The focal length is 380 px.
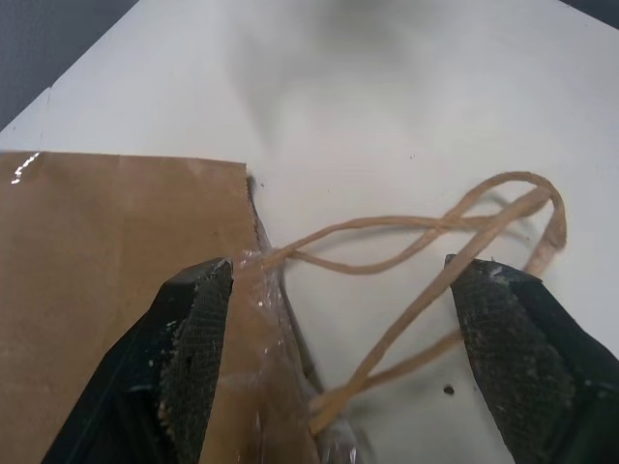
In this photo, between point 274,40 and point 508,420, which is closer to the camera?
point 508,420

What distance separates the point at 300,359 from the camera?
131 mm

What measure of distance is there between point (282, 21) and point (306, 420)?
9.60 inches

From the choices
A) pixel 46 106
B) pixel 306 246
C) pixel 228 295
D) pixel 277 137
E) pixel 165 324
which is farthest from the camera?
pixel 46 106

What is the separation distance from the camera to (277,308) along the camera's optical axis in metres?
0.140

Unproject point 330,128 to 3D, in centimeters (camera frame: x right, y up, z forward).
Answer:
(1.0, 5.2, 18.4)

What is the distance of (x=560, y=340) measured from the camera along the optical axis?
2.46 inches

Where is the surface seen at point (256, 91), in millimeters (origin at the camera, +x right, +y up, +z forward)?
(-33, 88, 233)

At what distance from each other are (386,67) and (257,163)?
8.0 cm

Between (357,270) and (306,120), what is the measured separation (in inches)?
3.71

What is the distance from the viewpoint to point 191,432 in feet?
0.226

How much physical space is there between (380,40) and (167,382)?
7.60 inches

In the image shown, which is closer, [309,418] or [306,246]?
[309,418]

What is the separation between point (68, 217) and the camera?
157mm

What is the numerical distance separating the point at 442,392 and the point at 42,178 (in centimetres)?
17.9

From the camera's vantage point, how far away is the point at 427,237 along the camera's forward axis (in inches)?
5.11

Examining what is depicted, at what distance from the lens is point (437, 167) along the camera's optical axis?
14.2 cm

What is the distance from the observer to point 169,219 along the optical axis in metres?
0.163

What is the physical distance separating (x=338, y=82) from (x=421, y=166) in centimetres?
7.9

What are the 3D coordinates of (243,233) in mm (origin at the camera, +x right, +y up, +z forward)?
(-28, 1, 162)

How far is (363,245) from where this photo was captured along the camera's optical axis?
0.465ft

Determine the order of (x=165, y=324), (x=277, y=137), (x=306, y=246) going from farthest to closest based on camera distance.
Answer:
(x=277, y=137), (x=306, y=246), (x=165, y=324)

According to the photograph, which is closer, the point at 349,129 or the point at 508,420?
the point at 508,420
